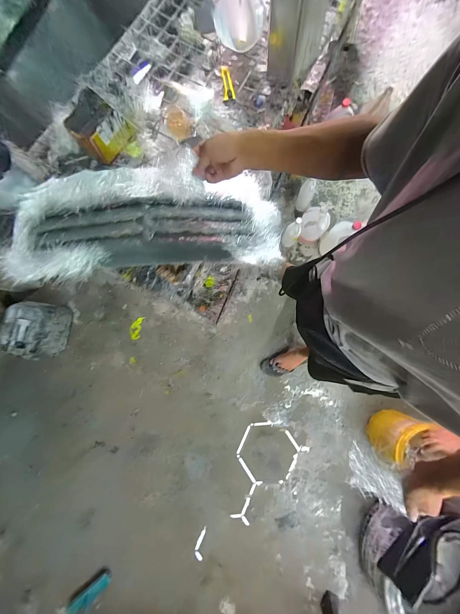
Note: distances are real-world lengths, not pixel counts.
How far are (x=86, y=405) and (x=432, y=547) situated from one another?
1799 millimetres

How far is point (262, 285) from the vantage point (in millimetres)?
1383

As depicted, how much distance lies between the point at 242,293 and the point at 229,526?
1270mm

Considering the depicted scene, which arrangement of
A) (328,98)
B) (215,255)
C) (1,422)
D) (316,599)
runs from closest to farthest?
(215,255) → (316,599) → (1,422) → (328,98)

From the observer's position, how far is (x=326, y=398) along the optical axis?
1.268 meters

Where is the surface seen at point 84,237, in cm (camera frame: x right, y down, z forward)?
(-37.2, -17.8, 58.1)

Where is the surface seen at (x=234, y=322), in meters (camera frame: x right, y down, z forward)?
(0.026, 0.097, 1.383)

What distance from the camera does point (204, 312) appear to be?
140.9cm

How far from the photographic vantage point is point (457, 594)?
1.096 m

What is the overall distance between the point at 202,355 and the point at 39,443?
1.100 m

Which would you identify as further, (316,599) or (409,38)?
(409,38)

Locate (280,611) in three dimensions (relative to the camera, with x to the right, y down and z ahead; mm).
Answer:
(260, 1551, 1158)

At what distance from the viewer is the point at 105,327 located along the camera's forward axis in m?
1.394

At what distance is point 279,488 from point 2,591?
1.543m

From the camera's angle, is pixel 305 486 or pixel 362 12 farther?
pixel 362 12

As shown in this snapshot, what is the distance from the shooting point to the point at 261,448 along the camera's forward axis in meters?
1.274

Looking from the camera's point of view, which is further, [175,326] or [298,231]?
[175,326]

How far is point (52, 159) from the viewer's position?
26.08 inches

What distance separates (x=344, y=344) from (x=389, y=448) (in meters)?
0.893

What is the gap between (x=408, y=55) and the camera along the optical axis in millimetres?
1537

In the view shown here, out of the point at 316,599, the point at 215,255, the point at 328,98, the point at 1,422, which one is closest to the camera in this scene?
the point at 215,255

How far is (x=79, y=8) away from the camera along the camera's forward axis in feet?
3.402

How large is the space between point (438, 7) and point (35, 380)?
11.946 ft
